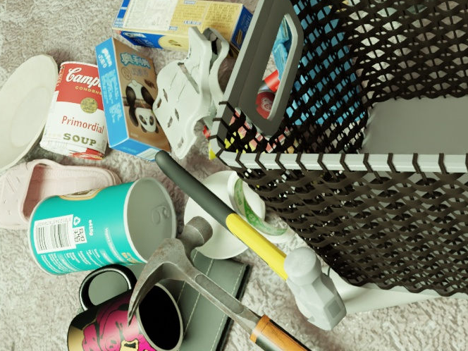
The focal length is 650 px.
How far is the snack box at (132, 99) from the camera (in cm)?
85.2
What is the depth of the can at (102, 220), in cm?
77.6
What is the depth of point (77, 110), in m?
0.847
